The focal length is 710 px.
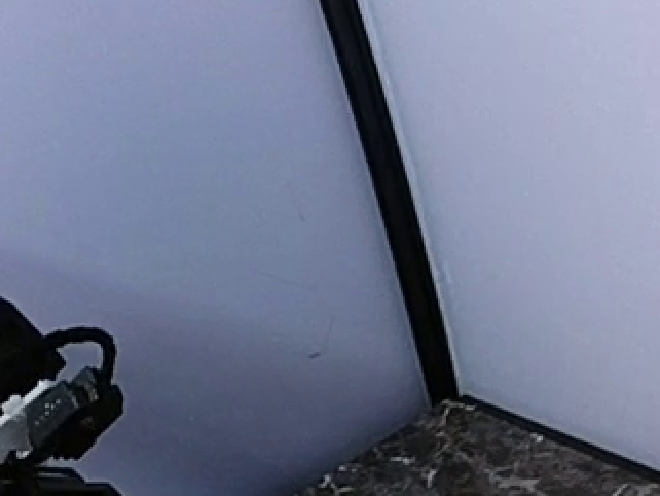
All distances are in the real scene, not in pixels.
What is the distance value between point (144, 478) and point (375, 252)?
14.40 inches

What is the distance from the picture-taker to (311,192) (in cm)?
77.3

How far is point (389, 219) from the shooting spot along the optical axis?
2.688 feet

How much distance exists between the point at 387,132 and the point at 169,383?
36.4cm

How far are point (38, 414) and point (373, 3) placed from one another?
56.8cm

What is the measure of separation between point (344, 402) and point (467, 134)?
343mm

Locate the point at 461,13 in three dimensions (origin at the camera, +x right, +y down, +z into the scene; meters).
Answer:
(0.125, -0.223, 0.637)

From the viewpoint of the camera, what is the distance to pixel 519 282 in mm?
710

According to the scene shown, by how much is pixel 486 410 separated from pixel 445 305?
0.135 m

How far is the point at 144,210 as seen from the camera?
0.672 meters

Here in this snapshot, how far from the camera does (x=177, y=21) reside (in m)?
0.671

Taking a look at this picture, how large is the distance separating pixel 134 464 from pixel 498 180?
0.469m

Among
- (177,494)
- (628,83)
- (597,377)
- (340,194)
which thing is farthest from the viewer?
(340,194)

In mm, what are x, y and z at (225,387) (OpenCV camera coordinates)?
(-112, 148, 734)

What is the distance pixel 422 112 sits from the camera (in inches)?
29.14

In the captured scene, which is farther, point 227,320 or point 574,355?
point 227,320

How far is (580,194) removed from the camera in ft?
1.972

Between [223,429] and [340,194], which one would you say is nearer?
[223,429]

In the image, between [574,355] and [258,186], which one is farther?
[258,186]

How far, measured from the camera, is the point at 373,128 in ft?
2.578

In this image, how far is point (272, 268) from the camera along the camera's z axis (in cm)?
75.4

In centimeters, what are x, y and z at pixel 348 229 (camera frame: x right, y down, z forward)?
(2.1, -2.1, 80.2)

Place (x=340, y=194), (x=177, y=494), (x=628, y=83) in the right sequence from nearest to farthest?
1. (x=628, y=83)
2. (x=177, y=494)
3. (x=340, y=194)
